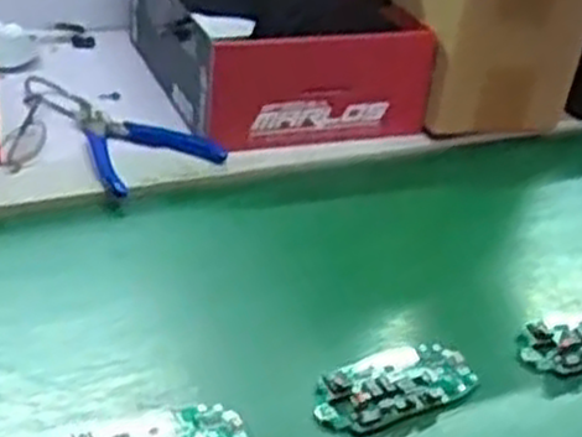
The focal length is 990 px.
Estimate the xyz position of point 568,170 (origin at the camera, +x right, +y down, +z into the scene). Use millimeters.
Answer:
(248, -43, 880)

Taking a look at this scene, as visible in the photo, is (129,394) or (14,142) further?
(14,142)

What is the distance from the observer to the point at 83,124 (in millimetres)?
745

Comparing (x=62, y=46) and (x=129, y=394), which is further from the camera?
(x=62, y=46)

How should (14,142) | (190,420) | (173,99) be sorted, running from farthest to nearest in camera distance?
1. (173,99)
2. (14,142)
3. (190,420)

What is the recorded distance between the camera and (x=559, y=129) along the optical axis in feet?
2.782

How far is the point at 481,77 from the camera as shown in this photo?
772mm

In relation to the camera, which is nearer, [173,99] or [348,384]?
[348,384]

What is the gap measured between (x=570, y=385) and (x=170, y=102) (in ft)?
1.293

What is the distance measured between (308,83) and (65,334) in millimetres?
287

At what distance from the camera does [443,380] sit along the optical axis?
555mm

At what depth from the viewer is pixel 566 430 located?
58.8 cm

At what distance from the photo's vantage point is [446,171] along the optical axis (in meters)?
0.948

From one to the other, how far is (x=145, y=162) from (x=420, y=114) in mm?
227

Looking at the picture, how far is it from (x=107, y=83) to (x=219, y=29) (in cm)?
11.4

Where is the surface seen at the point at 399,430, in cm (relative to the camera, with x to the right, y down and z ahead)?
(5.8, 11.3, 53.0)

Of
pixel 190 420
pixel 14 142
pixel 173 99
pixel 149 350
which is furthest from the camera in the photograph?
pixel 173 99

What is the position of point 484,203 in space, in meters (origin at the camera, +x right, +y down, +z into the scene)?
(0.190, -0.015, 0.966)

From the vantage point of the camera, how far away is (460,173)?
3.105 feet

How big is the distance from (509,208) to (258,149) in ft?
1.008

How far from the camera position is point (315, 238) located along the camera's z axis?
974 millimetres

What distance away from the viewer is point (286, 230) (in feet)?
3.091

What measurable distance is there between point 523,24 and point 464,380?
318 mm
